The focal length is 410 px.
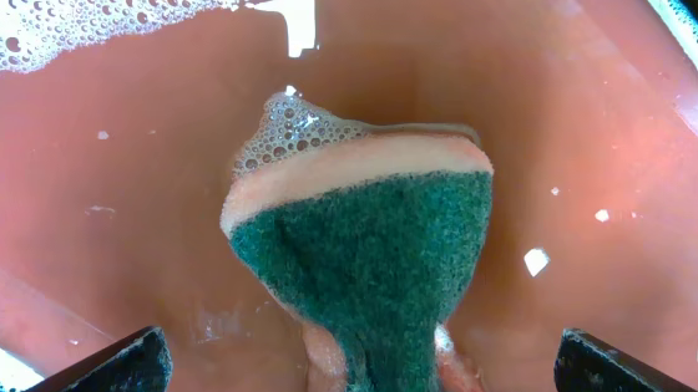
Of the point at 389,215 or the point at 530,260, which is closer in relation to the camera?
the point at 389,215

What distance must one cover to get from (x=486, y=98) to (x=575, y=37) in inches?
0.90

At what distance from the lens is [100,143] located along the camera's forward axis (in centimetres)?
9.2

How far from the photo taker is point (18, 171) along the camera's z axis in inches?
3.66

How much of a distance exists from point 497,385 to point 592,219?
0.169 feet

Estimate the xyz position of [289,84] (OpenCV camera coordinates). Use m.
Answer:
(-0.013, -0.025, 0.090)

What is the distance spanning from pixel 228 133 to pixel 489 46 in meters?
0.061

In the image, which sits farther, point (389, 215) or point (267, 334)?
point (267, 334)

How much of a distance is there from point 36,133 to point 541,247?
0.395ft

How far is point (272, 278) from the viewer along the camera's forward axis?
0.080 metres

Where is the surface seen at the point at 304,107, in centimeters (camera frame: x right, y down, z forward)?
(-1.0, -2.0, 9.1)

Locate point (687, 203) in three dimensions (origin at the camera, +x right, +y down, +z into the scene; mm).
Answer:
(83, 2, 96)

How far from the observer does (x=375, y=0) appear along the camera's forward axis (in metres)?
0.086

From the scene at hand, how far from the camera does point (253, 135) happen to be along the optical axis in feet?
0.301

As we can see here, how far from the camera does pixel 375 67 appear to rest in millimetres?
89

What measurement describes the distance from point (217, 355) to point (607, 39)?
0.120 m

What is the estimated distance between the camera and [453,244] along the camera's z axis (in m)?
0.076

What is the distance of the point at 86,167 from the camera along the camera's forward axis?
0.093 m

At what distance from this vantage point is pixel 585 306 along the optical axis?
10.3 centimetres
